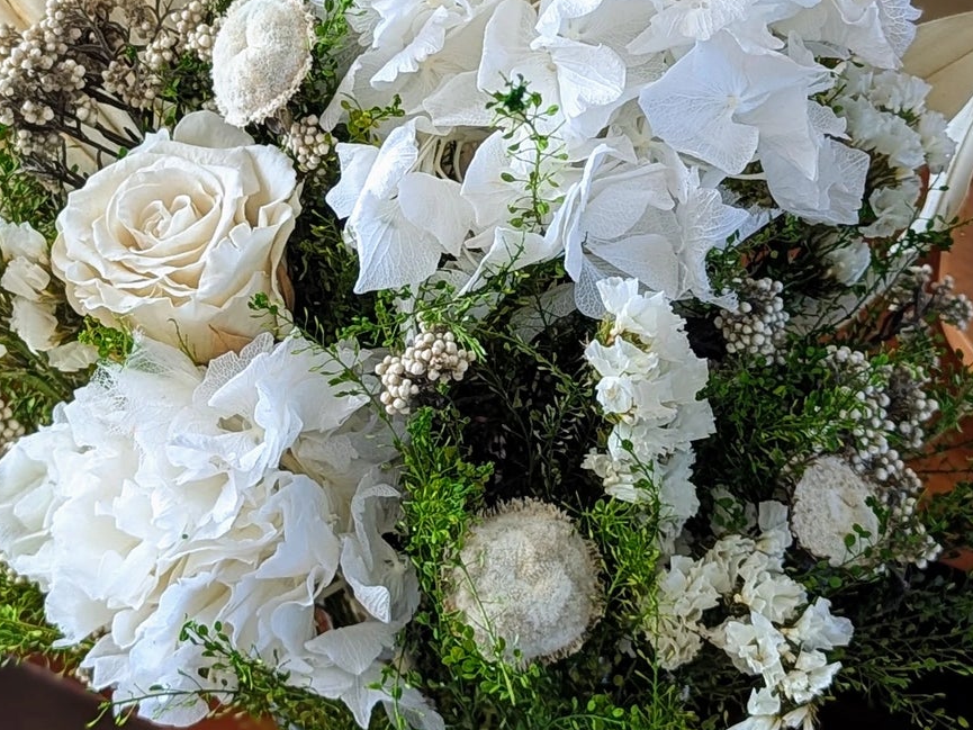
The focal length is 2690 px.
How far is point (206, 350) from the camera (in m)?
0.655
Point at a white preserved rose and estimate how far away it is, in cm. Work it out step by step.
Position in the image: (182, 237)
Edges: (74, 307), (290, 164)
Size in pixels = √((290 − 74)² + (307 − 164)²) = 259 px
True size ≈ 6.1 cm
Distance = focal length × true size ÷ size in pixels = 2690 × 6.1 ÷ 259 = 63.4 cm
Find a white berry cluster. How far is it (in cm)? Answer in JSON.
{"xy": [88, 72], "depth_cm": 66.3}
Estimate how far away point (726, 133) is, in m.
0.605
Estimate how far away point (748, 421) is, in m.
0.646
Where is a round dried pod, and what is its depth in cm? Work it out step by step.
Position in the image: (525, 583)
Edges: (514, 501), (539, 659)
Size in pixels = √((539 − 514)² + (659 − 501)²) = 160 px
True size ≈ 3.7 cm
Distance = focal length × true size ÷ size in pixels = 2690 × 3.7 ÷ 160 = 62.2 cm
